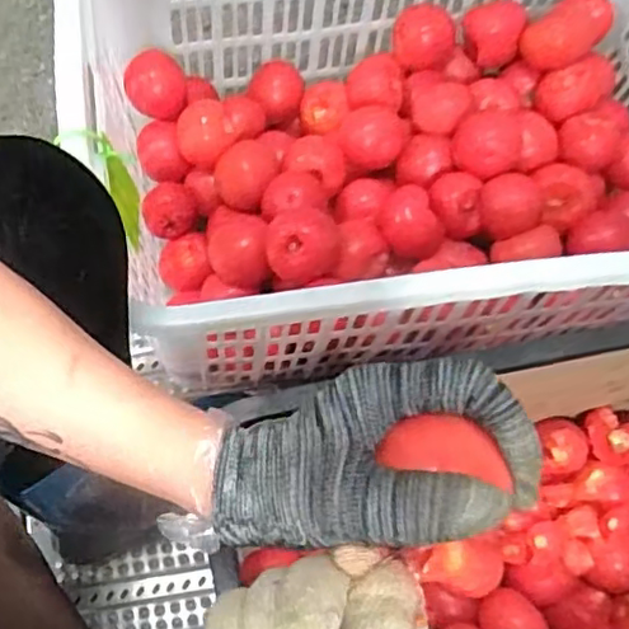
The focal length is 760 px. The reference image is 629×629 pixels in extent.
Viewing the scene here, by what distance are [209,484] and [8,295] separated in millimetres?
112

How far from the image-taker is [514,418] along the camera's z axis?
0.949 feet

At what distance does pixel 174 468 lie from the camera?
0.30m

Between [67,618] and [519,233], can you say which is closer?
[67,618]

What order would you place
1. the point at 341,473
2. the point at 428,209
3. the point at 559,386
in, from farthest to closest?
the point at 428,209, the point at 559,386, the point at 341,473

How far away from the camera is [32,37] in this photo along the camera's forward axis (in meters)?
0.91

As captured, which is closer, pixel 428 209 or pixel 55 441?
pixel 55 441

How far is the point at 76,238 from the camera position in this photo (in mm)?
353

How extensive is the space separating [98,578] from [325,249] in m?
0.37

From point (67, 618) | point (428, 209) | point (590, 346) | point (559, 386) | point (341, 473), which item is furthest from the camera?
point (428, 209)

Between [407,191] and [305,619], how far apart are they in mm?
487

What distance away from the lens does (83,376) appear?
11.67 inches

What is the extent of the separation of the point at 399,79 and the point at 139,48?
0.26 meters

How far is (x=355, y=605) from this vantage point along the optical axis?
269mm

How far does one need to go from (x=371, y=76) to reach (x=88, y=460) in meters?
0.57

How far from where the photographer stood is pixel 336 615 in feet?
0.84

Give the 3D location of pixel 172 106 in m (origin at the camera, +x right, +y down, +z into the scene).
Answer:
(-0.140, -0.196, 0.735)

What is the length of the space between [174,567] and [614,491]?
0.39 metres

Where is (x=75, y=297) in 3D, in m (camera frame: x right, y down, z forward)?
(-0.118, -0.007, 0.359)

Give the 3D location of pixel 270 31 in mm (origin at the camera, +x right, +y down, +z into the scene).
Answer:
(-50, -280, 791)

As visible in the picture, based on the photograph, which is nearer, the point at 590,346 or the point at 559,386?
the point at 590,346

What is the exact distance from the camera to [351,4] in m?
0.79

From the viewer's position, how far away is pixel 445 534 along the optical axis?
0.856 feet
